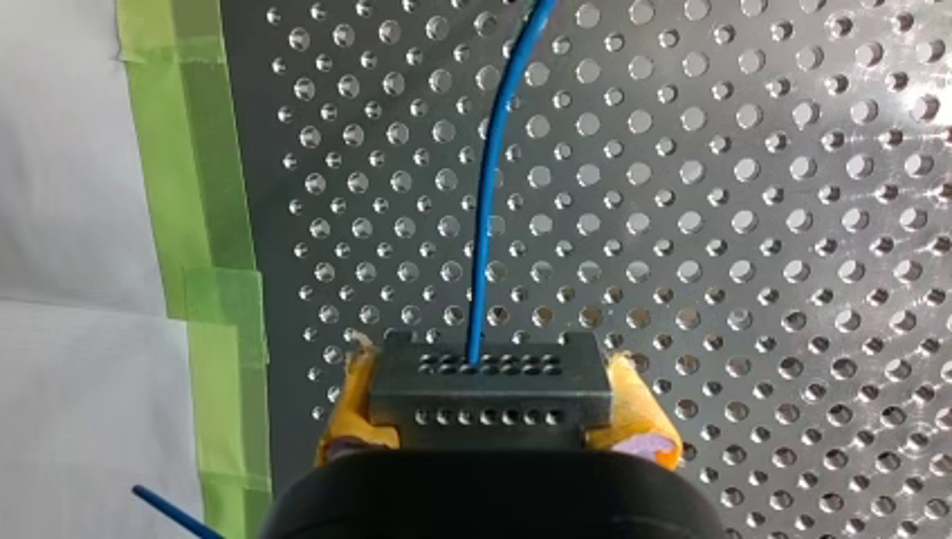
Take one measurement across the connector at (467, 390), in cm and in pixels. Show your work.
True size ~ 4.0 cm
Opposite edges: (371, 390), (609, 390)
Size in the image = 609 - 371 = 238 px
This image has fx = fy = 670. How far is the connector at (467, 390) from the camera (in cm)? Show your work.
Distance from the camera = focal length * true size / size in the image = 670 * 4.0 / 238 = 11.3 cm
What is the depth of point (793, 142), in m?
0.257
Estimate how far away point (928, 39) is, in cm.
24.0
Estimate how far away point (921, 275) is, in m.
0.260
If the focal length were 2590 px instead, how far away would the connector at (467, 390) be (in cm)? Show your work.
Distance from the camera = focal length * true size / size in the image = 2590 * 4.0 / 238 = 43.5 cm
